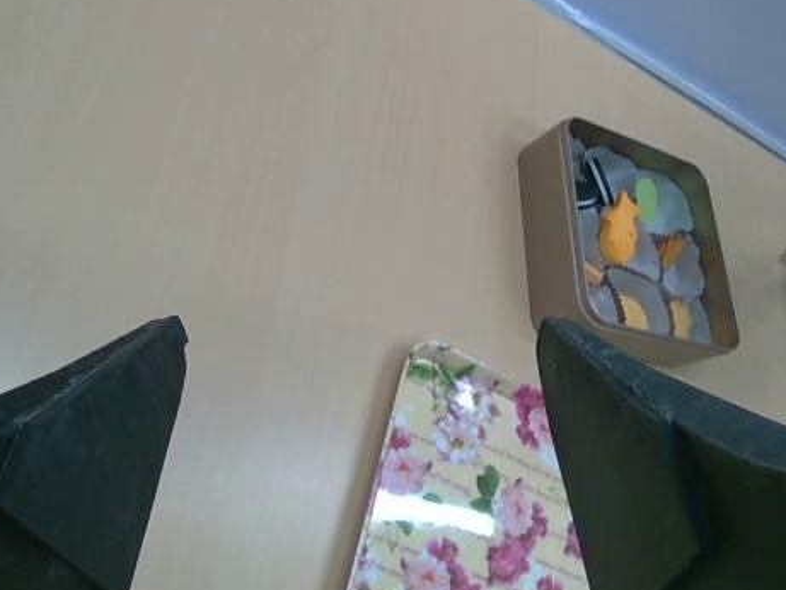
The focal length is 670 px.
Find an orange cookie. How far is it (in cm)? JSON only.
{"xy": [619, 231], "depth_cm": 57.7}
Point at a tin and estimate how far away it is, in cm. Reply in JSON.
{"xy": [551, 239], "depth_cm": 52.5}
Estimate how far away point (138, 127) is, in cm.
41.4
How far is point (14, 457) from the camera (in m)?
0.08
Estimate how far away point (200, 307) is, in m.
0.40
